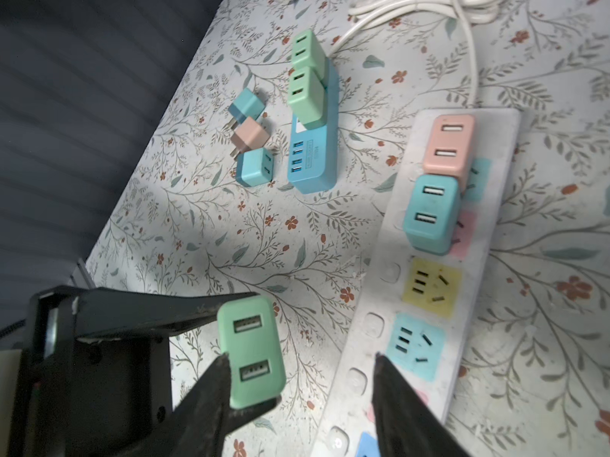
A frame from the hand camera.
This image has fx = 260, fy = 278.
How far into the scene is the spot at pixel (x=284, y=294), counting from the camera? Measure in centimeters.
28.8 centimeters.
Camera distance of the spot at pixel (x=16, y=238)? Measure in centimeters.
48.5 centimeters.
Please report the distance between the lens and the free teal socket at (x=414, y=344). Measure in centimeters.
18.9 centimeters.
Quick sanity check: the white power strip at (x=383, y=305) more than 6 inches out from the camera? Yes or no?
Yes.
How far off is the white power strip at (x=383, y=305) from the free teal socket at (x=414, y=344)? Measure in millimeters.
33 millimeters.
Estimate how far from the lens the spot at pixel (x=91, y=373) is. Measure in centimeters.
11.6 centimeters.
